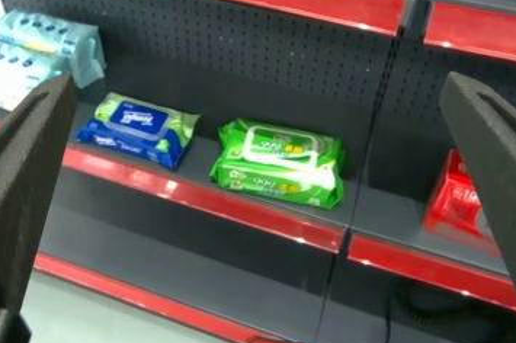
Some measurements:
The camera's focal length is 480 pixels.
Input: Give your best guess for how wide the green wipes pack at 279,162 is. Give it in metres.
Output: Somewhere near 0.109 m.
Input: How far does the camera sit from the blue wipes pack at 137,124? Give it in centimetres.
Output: It's 76.6 cm away.
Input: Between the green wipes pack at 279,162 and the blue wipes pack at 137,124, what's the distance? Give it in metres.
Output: Roughly 0.239 m in a straight line.
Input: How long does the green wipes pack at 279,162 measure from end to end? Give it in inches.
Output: 6.9 in, roughly.
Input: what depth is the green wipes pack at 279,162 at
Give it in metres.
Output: 0.694 m or so.
